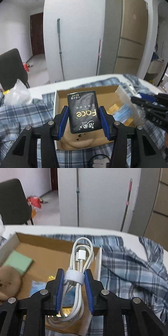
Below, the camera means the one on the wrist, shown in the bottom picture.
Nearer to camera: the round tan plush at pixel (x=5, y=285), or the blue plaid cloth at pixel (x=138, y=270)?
The round tan plush.
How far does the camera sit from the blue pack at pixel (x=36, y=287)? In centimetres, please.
Around 15.0 centimetres.
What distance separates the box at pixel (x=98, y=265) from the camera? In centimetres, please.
Around 20.2 centimetres.
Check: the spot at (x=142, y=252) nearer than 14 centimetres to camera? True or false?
False.
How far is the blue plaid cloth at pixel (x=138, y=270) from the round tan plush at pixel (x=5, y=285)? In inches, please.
Around 11.0 inches.
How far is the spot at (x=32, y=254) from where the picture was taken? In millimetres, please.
Around 254 millimetres.
